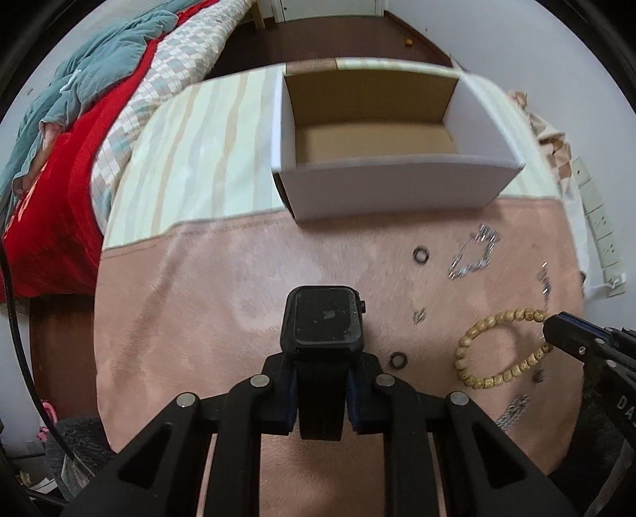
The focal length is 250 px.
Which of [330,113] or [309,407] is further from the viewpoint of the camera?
[330,113]

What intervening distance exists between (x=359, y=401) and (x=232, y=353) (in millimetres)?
132

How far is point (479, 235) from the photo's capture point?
0.606ft

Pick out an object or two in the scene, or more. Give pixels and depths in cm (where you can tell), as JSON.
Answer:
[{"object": "bead bracelet", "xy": [496, 350]}, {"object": "open box", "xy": [390, 191], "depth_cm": 16.6}, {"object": "watch", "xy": [323, 324], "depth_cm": 9.7}]

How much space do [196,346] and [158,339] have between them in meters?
0.044

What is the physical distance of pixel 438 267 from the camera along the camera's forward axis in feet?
0.593

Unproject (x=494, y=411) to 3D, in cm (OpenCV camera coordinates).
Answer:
(15.1, 12.2, 14.4)

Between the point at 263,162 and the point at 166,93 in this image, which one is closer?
the point at 263,162

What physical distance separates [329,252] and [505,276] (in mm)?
163

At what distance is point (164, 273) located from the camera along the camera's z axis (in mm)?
195

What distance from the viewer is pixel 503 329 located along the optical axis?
162 mm

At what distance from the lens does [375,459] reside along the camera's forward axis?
145 millimetres

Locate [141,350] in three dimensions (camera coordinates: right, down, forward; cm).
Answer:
(-17.0, 7.7, 17.7)

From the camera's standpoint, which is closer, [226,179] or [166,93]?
[226,179]

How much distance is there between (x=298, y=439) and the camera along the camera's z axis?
0.155 m

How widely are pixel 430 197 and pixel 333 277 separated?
10.2cm

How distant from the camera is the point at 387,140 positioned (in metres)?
0.215

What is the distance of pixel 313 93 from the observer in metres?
0.192
